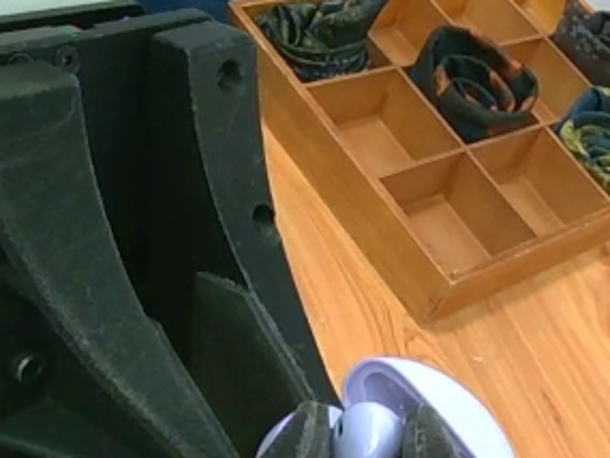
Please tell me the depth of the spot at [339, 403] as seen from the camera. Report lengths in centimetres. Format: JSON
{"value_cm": 18.6}
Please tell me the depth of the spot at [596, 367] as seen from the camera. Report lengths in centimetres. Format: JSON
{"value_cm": 54.3}
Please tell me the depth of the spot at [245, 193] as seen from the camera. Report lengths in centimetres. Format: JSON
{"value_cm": 18.5}
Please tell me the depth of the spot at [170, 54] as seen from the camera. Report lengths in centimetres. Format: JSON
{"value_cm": 17.4}
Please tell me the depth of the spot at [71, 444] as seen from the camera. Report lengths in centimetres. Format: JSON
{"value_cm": 17.3}
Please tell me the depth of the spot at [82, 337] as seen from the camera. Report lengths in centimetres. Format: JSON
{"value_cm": 15.3}
